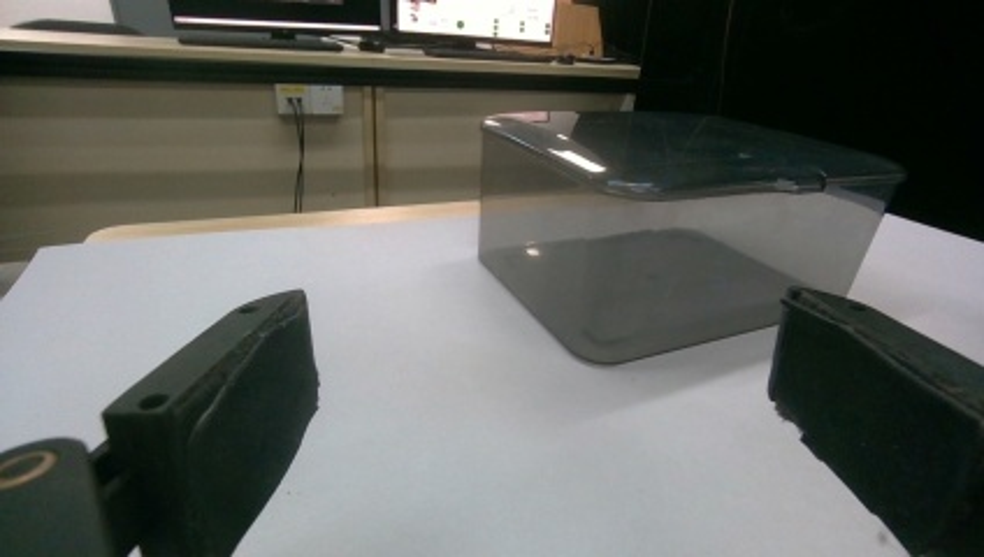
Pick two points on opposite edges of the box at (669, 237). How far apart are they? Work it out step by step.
True span ≈ 25.2 cm
Edges: (481, 237), (871, 237)
Apparent span = 871 − 481 = 390 px
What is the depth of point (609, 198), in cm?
23.5
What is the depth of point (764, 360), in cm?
28.3
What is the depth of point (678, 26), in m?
1.34
